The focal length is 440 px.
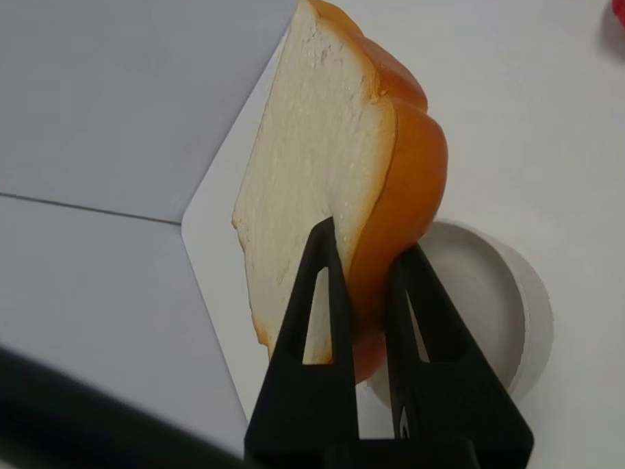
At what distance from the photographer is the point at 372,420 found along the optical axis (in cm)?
32.2

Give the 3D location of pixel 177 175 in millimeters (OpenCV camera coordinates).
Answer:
(-165, -72, 544)

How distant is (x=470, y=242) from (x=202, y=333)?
330mm

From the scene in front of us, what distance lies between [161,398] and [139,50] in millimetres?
327

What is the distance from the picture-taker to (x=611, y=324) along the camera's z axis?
0.726ft

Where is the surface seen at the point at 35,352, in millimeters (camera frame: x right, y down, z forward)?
(-227, 97, 363)

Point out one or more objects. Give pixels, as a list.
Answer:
- toast (324, 163)

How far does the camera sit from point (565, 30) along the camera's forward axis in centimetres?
25.6

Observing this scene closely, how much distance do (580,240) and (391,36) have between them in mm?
219

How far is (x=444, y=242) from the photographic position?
26.9cm

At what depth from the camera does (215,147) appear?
539 millimetres

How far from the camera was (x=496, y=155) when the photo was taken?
0.278m

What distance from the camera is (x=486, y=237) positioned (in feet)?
0.743

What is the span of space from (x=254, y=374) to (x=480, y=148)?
29.3 cm

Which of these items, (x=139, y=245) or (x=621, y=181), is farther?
(x=139, y=245)

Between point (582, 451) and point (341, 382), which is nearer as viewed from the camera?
point (341, 382)

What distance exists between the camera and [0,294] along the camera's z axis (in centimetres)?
38.2

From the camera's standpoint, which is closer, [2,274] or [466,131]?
[466,131]
